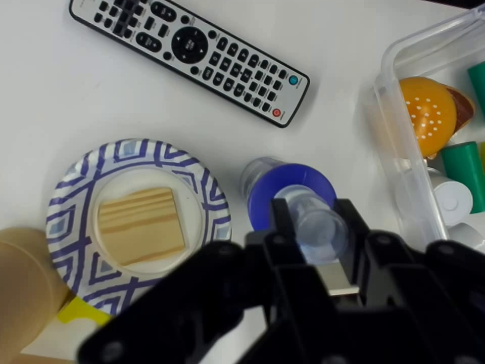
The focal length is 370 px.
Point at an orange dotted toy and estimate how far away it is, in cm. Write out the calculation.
Location: (428, 96)
Endpoints: (421, 77), (444, 146)
Span in the image = √((444 - 421)² + (146 - 77)²) = 73 px
Real span ≈ 6.4 cm
Depth = focal length · real span / span in the image = 370 · 6.4 / 73 = 32.4 cm
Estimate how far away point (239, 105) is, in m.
0.323
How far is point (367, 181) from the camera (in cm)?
35.8
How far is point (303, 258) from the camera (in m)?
0.116
